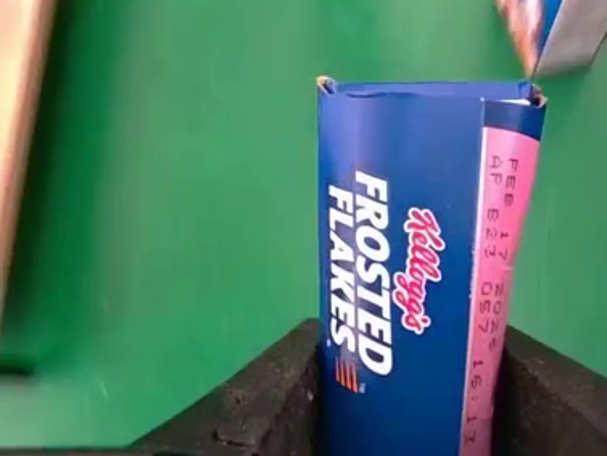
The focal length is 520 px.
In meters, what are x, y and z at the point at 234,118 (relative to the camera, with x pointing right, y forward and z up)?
(-0.044, 0.346, 0.070)

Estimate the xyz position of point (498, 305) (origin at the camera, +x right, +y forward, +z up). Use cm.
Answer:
(3.1, 8.0, -1.2)

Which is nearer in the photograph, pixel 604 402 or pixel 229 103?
pixel 604 402

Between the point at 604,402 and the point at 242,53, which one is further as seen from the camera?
the point at 242,53

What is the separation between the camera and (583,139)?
0.986ft

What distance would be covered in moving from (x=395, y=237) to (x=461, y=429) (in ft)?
0.109

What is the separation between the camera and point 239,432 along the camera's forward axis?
62mm

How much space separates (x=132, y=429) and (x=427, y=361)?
26.4 cm

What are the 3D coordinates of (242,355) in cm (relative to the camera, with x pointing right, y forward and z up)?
(-3.4, 30.1, -7.3)

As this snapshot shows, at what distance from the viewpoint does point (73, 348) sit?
1.049 ft

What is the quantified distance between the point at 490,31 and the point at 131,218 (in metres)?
0.259

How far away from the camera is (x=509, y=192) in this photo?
0.249 feet

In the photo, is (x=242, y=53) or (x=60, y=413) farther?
(x=242, y=53)

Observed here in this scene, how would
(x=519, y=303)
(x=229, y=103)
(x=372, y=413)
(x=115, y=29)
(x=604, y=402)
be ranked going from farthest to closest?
(x=115, y=29), (x=229, y=103), (x=519, y=303), (x=372, y=413), (x=604, y=402)

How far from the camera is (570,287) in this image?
27.7cm

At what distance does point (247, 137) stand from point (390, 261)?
0.272m

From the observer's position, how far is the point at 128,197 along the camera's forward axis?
0.342 metres

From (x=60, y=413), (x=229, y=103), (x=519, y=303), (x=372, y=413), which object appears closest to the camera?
(x=372, y=413)

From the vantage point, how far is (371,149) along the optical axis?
0.079m

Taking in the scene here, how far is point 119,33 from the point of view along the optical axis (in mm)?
381

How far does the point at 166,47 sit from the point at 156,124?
0.059 meters

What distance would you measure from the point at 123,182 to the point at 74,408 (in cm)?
13.9

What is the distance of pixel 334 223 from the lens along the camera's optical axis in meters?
0.085
